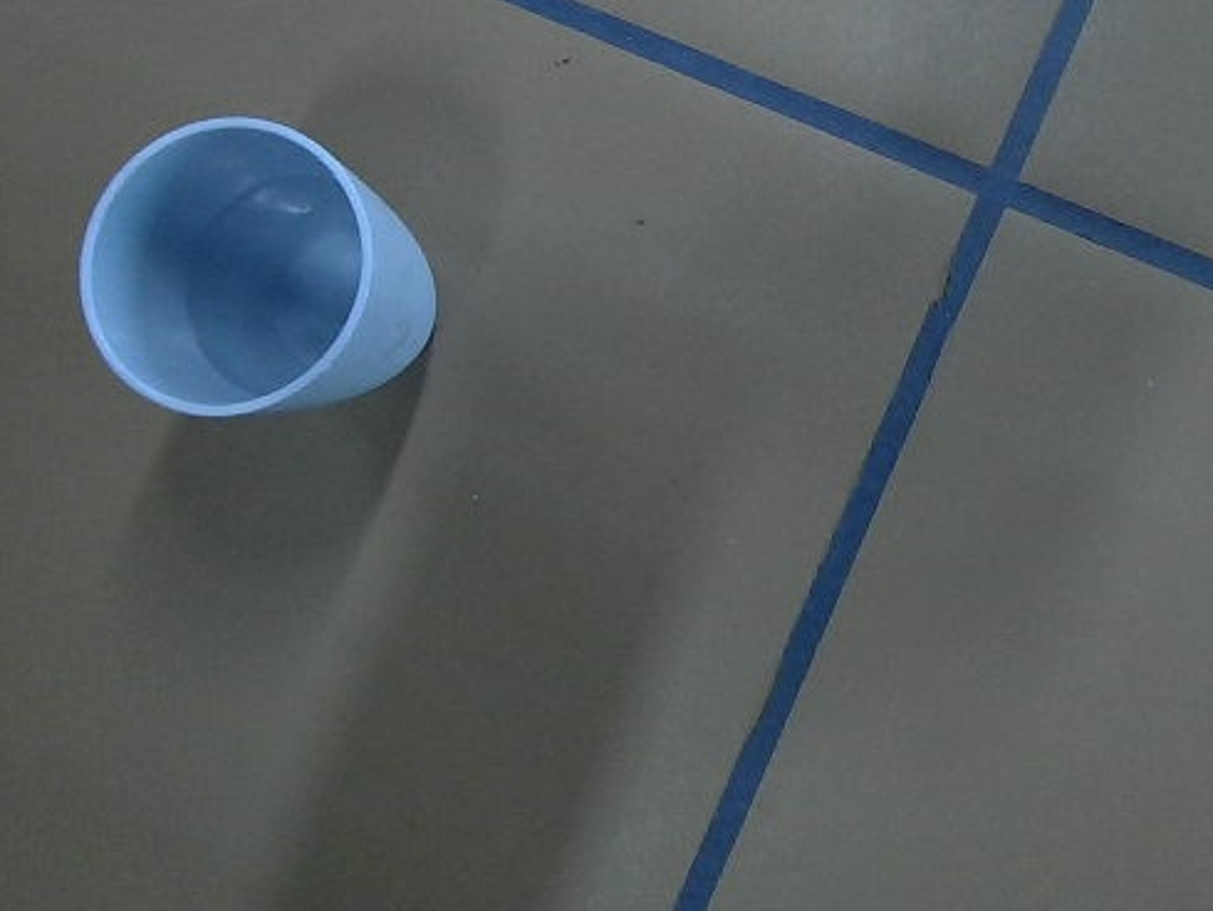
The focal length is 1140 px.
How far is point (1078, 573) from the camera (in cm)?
38.3
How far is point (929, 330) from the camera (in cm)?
39.4
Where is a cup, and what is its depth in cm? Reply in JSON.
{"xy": [253, 280], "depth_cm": 38.3}
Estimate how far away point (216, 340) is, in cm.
36.0
